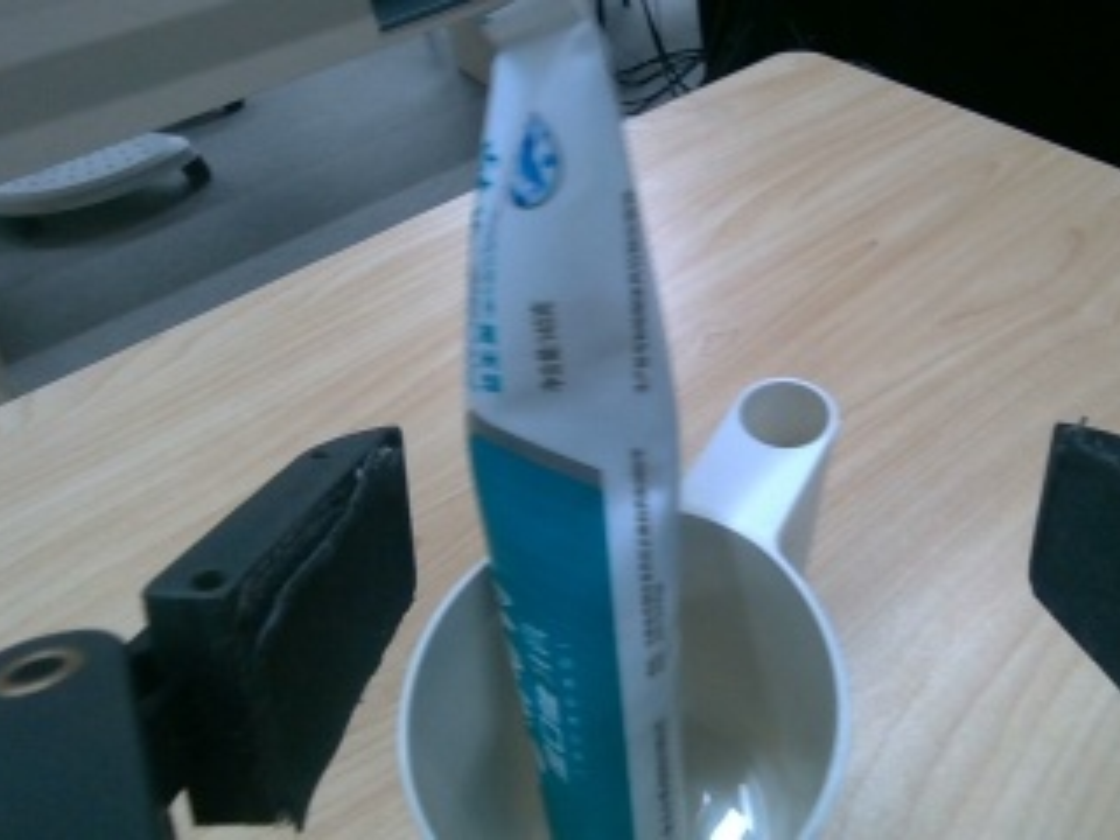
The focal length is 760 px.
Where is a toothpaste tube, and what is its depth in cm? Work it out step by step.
Position in the image: (572, 404)
Edges: (469, 424), (675, 414)
Size in the image = √((675 - 469)² + (424 - 414)²) = 206 px
Physical size ≈ 3.4 cm
Distance = focal length × physical size / size in the image = 760 × 3.4 / 206 = 12.5 cm
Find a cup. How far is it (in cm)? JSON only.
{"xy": [761, 698], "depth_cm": 17.7}
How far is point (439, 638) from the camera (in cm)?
14.0
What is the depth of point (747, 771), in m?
0.204
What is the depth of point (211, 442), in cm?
30.9
